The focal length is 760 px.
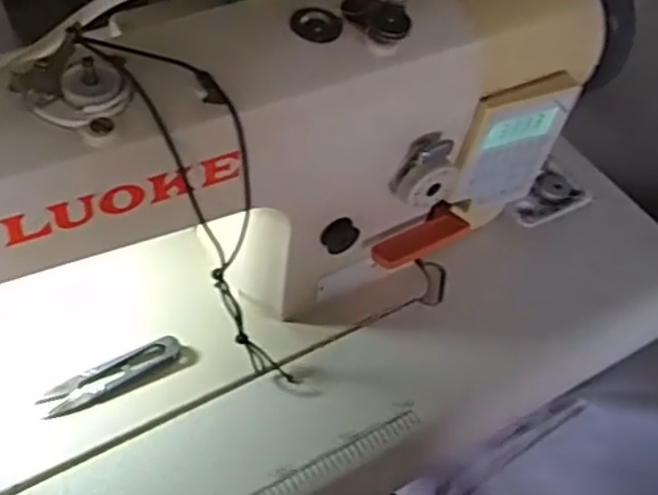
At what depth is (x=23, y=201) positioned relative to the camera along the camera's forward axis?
1.158ft

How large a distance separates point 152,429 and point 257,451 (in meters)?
0.072

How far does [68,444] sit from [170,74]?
0.254 meters

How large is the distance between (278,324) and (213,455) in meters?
0.111

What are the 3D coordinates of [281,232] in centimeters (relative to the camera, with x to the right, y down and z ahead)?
(-3.1, -1.0, 49.3)

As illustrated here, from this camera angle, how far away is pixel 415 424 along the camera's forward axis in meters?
0.537

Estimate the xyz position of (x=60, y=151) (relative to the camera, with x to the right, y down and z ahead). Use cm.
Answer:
(-12.8, -4.6, 35.5)

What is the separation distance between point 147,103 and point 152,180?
0.127 feet

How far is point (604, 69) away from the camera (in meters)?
0.562

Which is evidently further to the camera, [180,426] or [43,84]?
[180,426]

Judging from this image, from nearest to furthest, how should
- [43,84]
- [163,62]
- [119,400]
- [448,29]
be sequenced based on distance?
[43,84] < [163,62] < [448,29] < [119,400]

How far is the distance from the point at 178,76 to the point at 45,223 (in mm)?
102

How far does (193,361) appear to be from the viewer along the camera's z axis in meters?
0.541

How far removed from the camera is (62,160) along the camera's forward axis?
354 mm

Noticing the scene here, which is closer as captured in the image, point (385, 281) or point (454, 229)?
point (454, 229)

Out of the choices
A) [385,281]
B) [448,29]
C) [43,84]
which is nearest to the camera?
[43,84]

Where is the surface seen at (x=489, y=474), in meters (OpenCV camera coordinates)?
(0.157, 0.224, 0.760)

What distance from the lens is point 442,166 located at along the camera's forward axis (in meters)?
0.481

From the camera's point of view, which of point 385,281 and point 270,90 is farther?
point 385,281

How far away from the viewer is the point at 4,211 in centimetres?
35.0

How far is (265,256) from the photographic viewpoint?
51.7 centimetres

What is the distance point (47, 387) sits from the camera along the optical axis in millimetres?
520

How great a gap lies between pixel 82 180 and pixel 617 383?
24.46 inches
